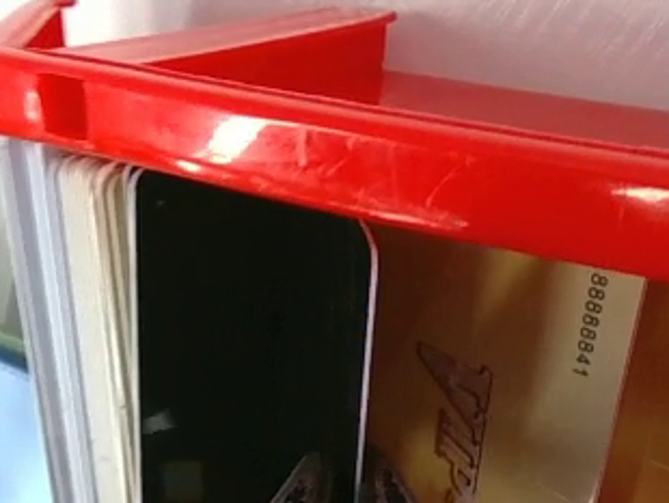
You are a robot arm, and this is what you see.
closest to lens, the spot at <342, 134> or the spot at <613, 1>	spot at <342, 134>
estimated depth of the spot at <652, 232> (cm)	7
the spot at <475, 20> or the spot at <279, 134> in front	spot at <279, 134>
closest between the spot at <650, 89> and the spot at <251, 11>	spot at <650, 89>
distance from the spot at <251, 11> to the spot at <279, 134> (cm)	9
